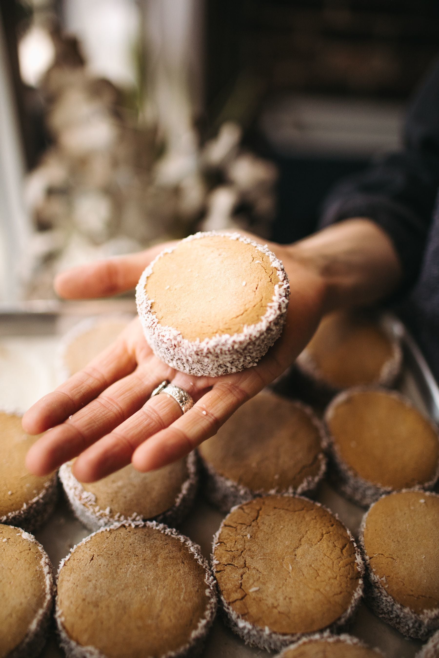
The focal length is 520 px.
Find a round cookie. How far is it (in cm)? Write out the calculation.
Position in the image: (213, 303)
Endpoints: (144, 329), (286, 276)
Span in the image = sqrt((286 - 144)**2 + (329 - 276)**2) = 152 px
True span ~ 6.8 cm
Distance from the camera = focal length * true span / span in the image = 520 * 6.8 / 152 = 23.3 cm
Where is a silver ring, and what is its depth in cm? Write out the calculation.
Position in the image: (175, 395)
Endpoints: (158, 385), (193, 405)
Span in the image = sqrt((193 - 158)**2 + (405 - 385)**2) = 40 px
True span ~ 1.8 cm
Distance from the camera = focal length * true span / span in the image = 520 * 1.8 / 40 = 23.4 cm
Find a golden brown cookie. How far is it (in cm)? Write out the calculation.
Position in the image: (285, 570)
Endpoints: (234, 508), (334, 628)
Span in the image = sqrt((334 - 234)**2 + (628 - 508)**2) = 156 px
True span ~ 6.8 cm
Distance from the camera = focal length * true span / span in the image = 520 * 6.8 / 156 = 22.7 cm
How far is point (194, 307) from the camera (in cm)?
23.3
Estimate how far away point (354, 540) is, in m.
0.24
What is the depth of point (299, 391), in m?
0.33
